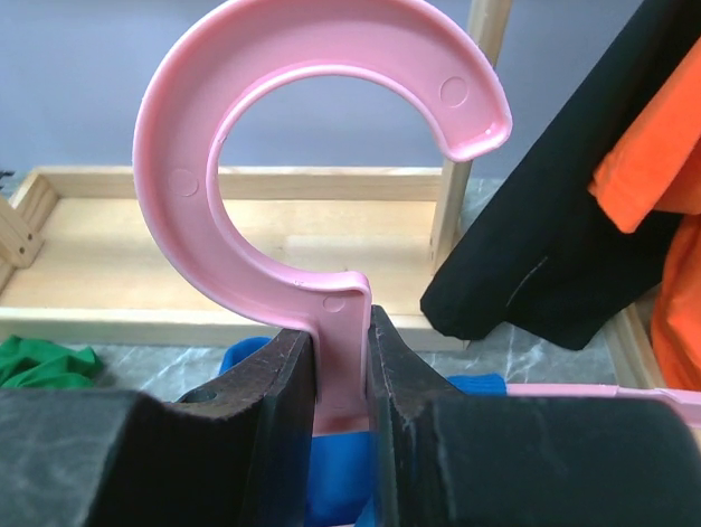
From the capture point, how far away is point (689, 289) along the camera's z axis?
35.1 cm

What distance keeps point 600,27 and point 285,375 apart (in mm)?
559

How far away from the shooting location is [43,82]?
0.574 meters

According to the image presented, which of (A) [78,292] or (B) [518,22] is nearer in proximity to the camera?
(B) [518,22]

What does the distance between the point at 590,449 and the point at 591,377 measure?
0.497 m

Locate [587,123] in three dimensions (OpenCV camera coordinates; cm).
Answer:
(16.0, -9.4, 29.1)

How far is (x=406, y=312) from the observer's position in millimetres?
501

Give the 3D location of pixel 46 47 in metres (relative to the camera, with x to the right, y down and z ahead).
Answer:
(-0.372, -0.264, 0.535)

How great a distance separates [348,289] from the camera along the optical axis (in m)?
0.109

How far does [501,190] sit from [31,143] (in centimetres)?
68.0

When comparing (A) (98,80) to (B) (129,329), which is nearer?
(B) (129,329)

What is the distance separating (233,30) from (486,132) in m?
0.053

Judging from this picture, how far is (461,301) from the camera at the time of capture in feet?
1.335

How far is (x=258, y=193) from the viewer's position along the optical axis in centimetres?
60.7

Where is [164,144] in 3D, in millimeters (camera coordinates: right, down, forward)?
(-36, -23, 84)

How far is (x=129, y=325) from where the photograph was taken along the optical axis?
1.504 feet

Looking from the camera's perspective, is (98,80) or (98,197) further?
(98,197)

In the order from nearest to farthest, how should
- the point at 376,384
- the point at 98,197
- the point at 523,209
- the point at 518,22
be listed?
1. the point at 376,384
2. the point at 523,209
3. the point at 518,22
4. the point at 98,197

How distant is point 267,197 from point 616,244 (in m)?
0.425

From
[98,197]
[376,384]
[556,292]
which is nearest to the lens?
[376,384]

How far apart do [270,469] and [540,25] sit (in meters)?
0.548

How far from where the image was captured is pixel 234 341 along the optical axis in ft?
1.570

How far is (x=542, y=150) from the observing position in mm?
322
